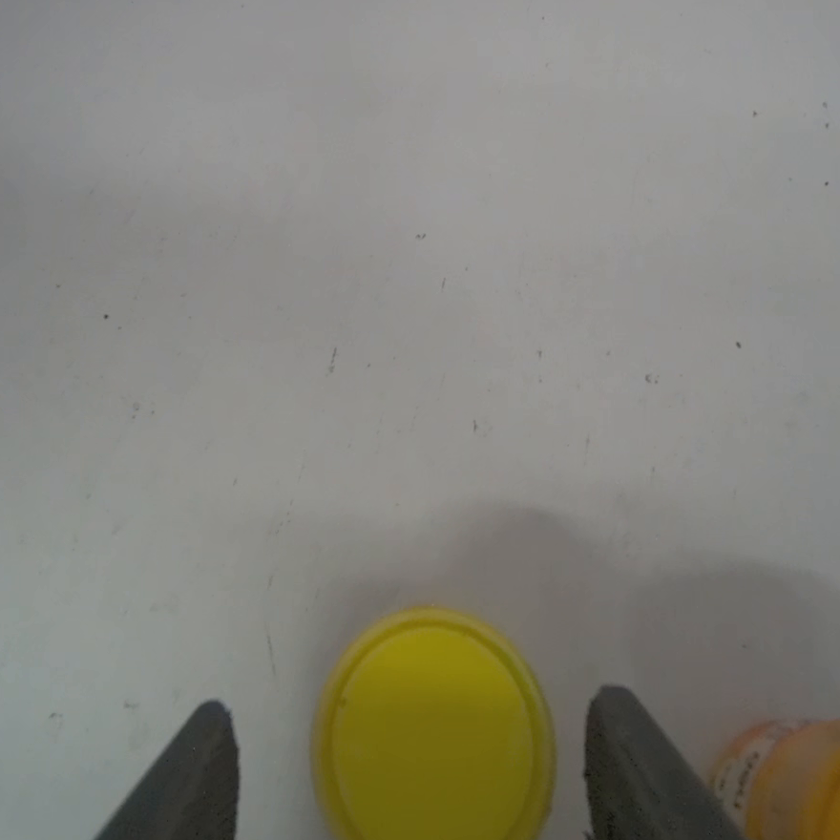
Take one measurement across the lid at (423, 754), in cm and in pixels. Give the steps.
Physical size ≈ 3.6 cm
Edges: (312, 754), (555, 754)
Size in pixels = 555 - 312 = 243 px
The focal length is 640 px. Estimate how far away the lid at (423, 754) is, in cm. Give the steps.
Distance from the camera = focal length * physical size / size in pixels = 640 * 3.6 / 243 = 9.5 cm
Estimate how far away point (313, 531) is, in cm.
13.7
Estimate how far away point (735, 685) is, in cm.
12.2
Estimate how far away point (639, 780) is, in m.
0.07
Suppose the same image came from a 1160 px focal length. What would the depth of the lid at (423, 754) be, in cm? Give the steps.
Distance from the camera = focal length * physical size / size in pixels = 1160 * 3.6 / 243 = 17.2 cm
